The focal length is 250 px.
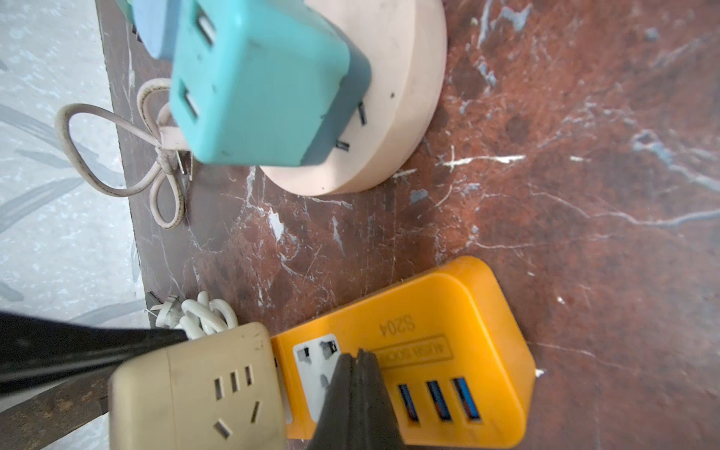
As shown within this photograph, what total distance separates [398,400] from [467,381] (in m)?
0.027

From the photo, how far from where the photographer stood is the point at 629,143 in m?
0.072

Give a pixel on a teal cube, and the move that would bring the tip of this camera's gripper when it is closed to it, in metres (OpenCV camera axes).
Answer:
[257, 86], offset (-0.024, -0.081, -0.037)

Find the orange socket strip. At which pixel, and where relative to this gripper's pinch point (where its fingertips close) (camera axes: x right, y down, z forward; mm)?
(440,342), offset (25, -17, -19)

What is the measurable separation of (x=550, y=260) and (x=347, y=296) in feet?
0.323

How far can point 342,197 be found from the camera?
13.7 centimetres

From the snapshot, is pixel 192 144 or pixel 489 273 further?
pixel 489 273

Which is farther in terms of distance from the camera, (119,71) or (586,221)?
(119,71)

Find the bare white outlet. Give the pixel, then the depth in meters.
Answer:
[314,370], 0.112 meters

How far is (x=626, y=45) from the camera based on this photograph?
0.227ft

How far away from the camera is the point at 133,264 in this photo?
1.422 ft

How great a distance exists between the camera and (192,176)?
0.243 meters

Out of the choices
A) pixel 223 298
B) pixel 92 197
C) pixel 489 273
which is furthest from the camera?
pixel 92 197

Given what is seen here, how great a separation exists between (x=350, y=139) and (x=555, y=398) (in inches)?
4.61

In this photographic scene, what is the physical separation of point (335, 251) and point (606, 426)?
0.413 feet

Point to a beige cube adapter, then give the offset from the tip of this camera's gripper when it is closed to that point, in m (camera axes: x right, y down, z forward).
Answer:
[195, 389], offset (-0.065, 0.011, 0.005)

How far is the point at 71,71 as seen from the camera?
35.1 centimetres

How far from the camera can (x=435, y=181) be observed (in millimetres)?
106

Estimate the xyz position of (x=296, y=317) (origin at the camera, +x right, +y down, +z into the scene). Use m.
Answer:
(-0.044, 0.062, 0.179)

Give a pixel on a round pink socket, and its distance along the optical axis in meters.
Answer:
(409,78), 0.078 meters

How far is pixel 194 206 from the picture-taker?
252mm

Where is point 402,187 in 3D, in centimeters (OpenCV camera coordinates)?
(2.0, -1.6, 11.6)
